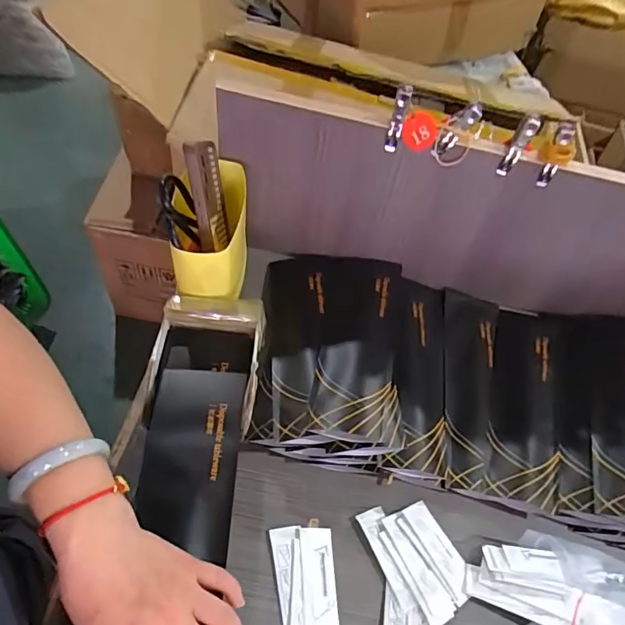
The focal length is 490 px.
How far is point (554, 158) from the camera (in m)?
0.477
